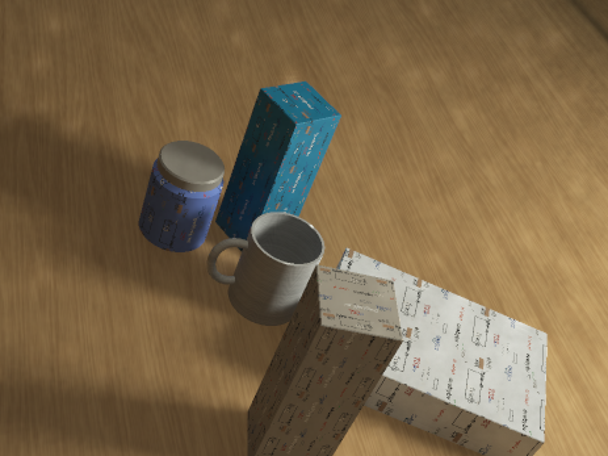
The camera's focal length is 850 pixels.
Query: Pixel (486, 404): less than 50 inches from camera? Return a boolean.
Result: True
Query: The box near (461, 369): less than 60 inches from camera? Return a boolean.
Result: True
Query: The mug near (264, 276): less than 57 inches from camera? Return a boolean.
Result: True
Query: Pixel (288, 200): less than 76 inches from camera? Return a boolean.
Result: True
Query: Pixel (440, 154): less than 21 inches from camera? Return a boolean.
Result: False
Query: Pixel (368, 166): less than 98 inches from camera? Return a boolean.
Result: True
